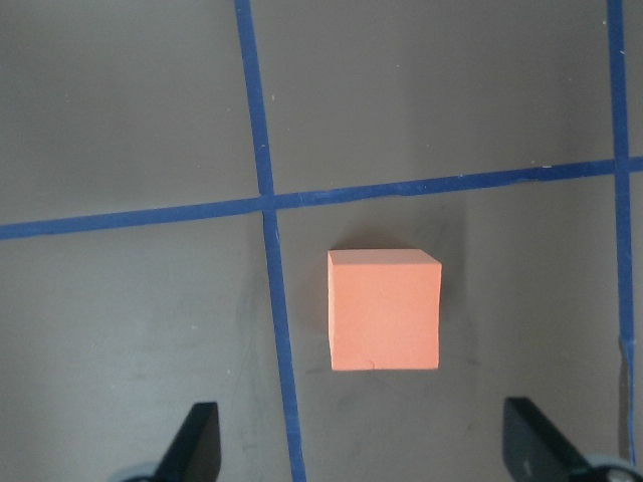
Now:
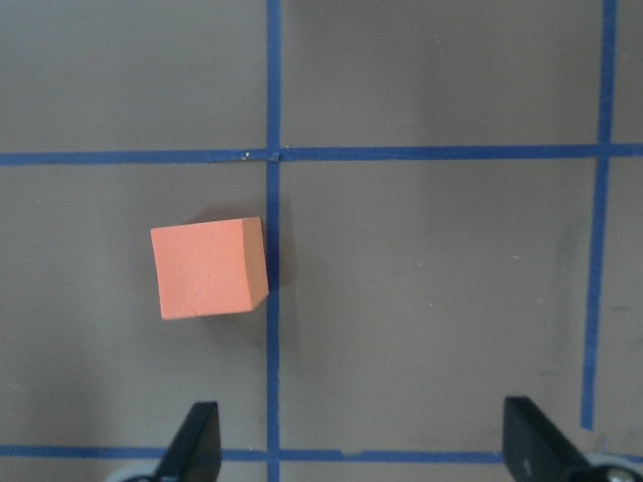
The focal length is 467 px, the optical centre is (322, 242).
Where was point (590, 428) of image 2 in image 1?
out of view
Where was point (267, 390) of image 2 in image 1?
out of view
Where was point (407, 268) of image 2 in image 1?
[79, 352]
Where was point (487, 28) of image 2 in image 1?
[117, 82]
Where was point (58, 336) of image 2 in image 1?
out of view
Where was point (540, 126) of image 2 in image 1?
[194, 183]
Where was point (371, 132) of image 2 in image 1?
[11, 209]
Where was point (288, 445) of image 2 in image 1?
out of view
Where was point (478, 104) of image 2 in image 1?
[123, 167]
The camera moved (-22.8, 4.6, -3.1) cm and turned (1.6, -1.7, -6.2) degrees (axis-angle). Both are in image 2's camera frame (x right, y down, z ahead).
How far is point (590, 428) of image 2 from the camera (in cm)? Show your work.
In image 1: out of view, so can't triangulate
Depth ≈ 35.8 cm
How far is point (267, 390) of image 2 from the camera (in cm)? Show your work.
In image 1: out of view, so can't triangulate
Depth ≈ 36.5 cm
